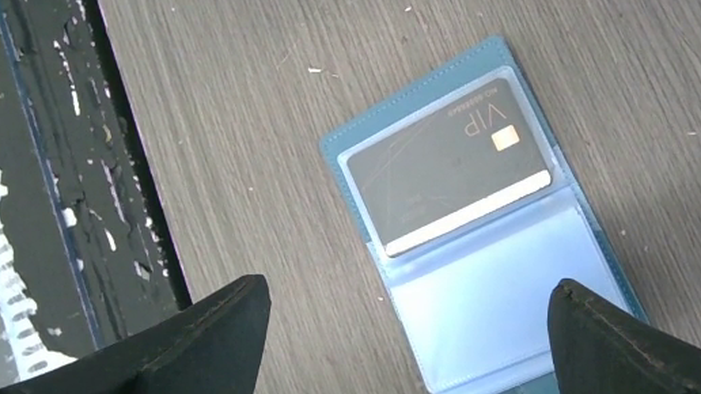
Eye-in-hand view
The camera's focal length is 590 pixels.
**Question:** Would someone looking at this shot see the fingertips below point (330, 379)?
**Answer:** no

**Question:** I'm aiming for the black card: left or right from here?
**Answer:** right

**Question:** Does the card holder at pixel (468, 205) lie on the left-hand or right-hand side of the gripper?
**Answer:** right

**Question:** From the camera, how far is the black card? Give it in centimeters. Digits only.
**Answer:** 27.1

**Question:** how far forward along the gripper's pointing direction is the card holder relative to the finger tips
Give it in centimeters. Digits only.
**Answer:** 9.6

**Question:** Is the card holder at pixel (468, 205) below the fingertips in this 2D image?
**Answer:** no

